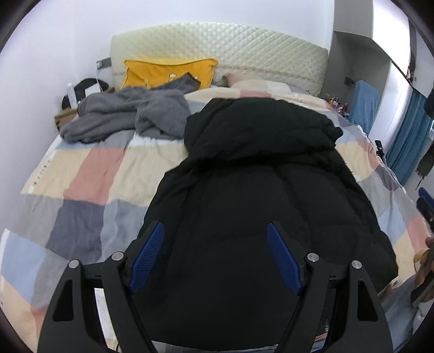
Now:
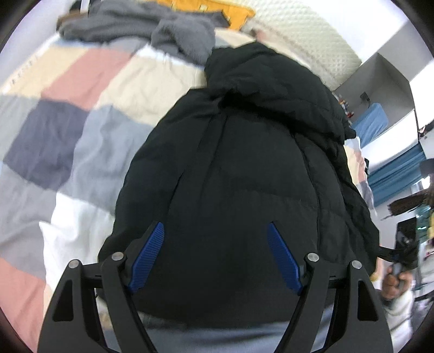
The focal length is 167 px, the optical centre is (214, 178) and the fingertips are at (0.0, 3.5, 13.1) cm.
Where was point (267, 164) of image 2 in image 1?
[242, 210]
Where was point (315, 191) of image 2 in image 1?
[302, 213]
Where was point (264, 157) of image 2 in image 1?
[239, 206]
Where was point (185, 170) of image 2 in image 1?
[173, 238]
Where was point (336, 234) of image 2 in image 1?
[337, 244]
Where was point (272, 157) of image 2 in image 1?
[248, 202]
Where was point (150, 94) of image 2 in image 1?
[146, 181]
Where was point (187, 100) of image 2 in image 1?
[164, 183]
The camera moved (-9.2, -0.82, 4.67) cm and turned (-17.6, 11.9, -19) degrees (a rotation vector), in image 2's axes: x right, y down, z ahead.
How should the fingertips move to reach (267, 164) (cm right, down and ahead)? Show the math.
Same point in image 1: (242, 210)
Lens distortion: small
With the camera's turn undone = (242, 210) rotated by (17.6, -11.9, 19) degrees = (204, 160)
Disparity in x = 204 - 267 = -63 px
Pixels from centre = 204 - 214 = -10 px
Depth = (focal length · move right - pixels from centre · move ahead) / disparity = (167 · (-9.2) - (-10) · 4.67) / (-63) = (-1536.4 - (-46.7)) / (-63) = -1489.7 / (-63) = 23.6 cm
Right of the camera ≈ 7.7 cm
Down from the camera ≈ -2.1 cm
Offset = (right, down, depth) - fingertips = (7.7, -2.1, 23.6) - (0.0, 3.5, 13.1) = (7.7, -5.6, 10.5) cm
Would the fingertips close on that exact spot? no
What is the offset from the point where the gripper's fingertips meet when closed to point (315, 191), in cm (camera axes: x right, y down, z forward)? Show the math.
Same point in image 1: (302, 213)
Lens distortion: too large to triangulate
Depth ≈ 24.8 cm
Right of the camera ≈ 17.3 cm
Down from the camera ≈ 2.2 cm
Offset = (right, down, depth) - fingertips = (17.3, 2.2, 24.8) - (0.0, 3.5, 13.1) = (17.3, -1.3, 11.7) cm
Would the fingertips close on that exact spot? no
